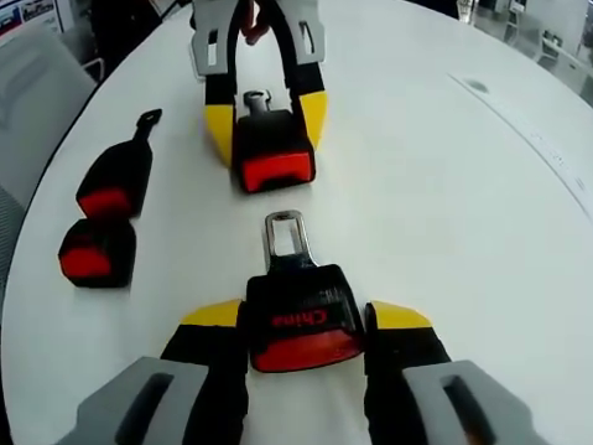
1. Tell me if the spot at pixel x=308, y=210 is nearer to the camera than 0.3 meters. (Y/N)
Y
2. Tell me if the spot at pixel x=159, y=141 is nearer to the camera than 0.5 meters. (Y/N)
Y
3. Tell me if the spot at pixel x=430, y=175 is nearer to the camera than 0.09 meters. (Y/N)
N
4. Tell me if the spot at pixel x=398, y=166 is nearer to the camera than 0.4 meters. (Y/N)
Y
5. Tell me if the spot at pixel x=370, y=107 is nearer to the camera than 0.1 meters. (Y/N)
N
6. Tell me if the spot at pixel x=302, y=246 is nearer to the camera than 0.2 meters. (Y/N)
Y
